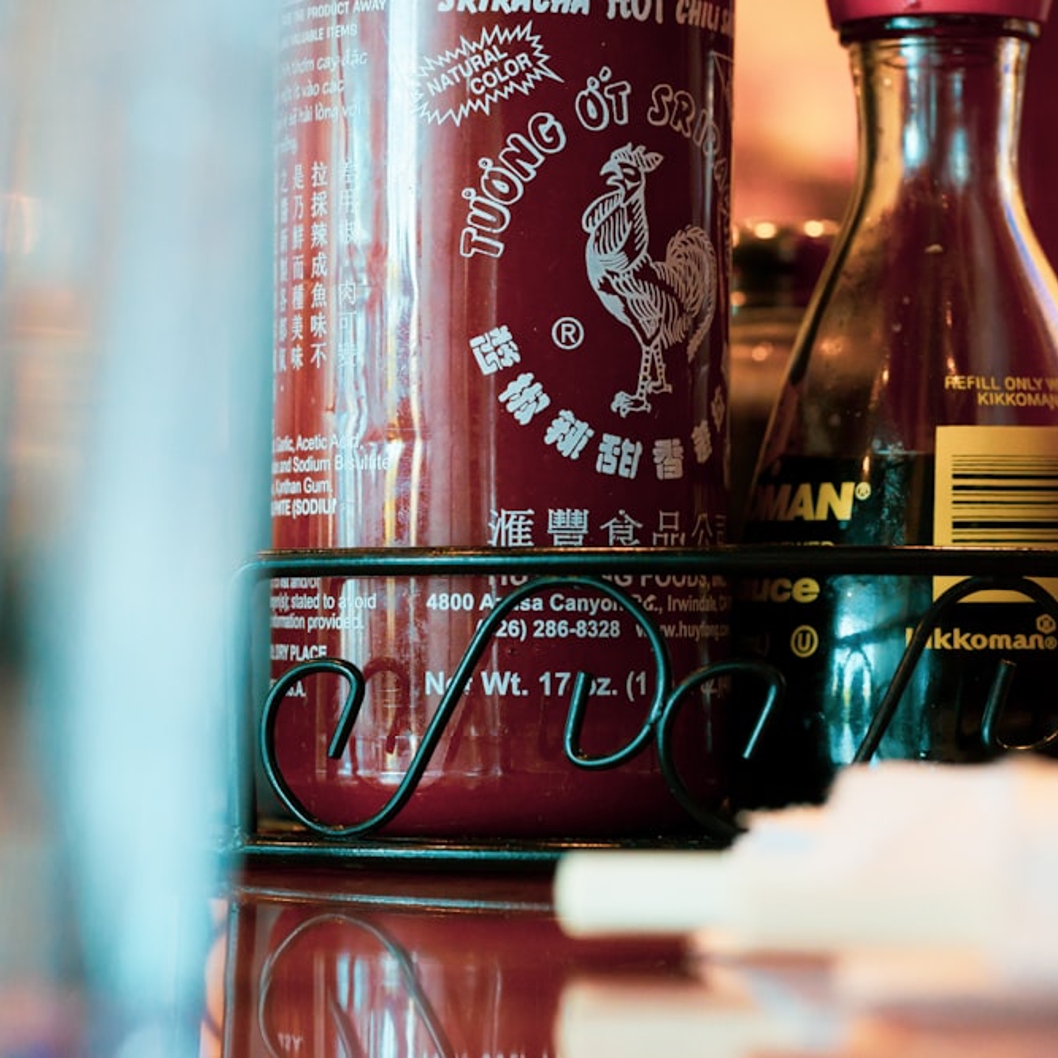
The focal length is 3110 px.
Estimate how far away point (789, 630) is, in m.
0.48
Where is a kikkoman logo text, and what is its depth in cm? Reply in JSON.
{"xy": [987, 640], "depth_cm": 46.7}
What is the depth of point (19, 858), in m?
0.33
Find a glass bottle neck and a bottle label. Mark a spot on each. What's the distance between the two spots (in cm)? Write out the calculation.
Glass bottle neck: at (941, 105), depth ≈ 49.1 cm
Bottle label: at (887, 611), depth ≈ 46.7 cm
Gap across the image ≈ 8.0 cm
Depth gap = 49.1 - 46.7 = 2.4 cm
Total distance = √(gap across the image² + depth gap²) = √(8.0² + 2.4²) = 8.4 cm
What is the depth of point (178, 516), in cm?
32.3
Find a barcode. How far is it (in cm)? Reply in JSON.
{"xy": [1022, 502], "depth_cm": 47.3}
